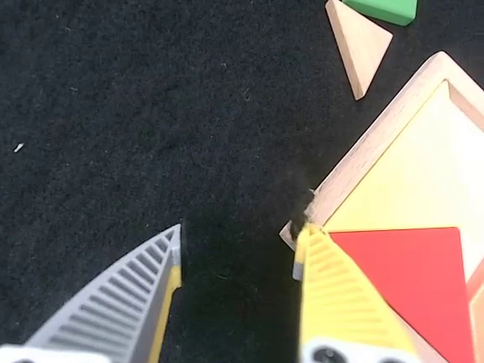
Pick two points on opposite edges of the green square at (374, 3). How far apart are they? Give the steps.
Physical span: about 3.4 cm
Edges: (346, 3), (416, 3)
Span in pixels = 416 - 346 = 70 px
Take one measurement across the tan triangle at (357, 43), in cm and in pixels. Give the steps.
Physical span: about 2.6 cm
Edges: (340, 50), (390, 33)
Span in pixels = sqrt((390 - 340)^2 + (50 - 33)^2) = 53 px
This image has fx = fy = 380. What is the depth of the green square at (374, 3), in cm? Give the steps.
Distance = focal length * physical span / span in pixels = 380 * 3.4 / 70 = 18.5 cm
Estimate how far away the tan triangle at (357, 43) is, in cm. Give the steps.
Distance = focal length * physical span / span in pixels = 380 * 2.6 / 53 = 18.6 cm
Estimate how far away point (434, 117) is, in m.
0.181
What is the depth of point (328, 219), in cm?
16.5
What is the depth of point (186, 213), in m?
0.158
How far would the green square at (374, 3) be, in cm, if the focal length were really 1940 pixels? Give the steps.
Distance = focal length * physical span / span in pixels = 1940 * 3.4 / 70 = 94.2 cm
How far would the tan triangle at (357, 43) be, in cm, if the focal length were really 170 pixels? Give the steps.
Distance = focal length * physical span / span in pixels = 170 * 2.6 / 53 = 8.3 cm
